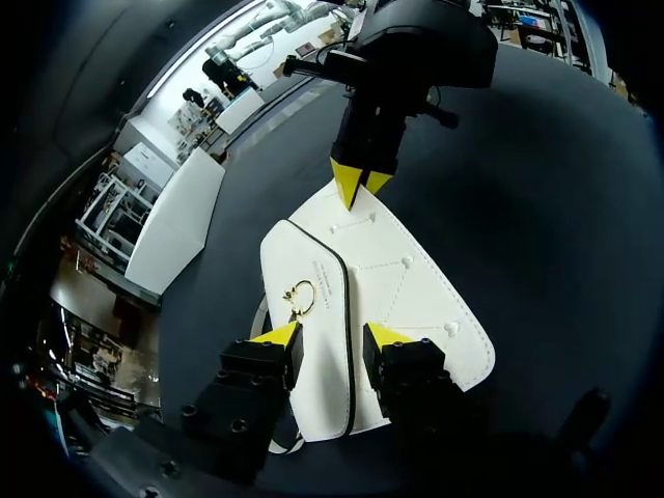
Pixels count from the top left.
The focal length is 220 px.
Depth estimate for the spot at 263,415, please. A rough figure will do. It's about 52 mm away.
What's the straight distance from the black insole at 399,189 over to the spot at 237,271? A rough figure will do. I can't answer that: there isn't a black insole in the photo.
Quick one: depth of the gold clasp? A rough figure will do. That's 158 mm.
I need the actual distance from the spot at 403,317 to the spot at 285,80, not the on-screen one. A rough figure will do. I'd say 1951 mm.
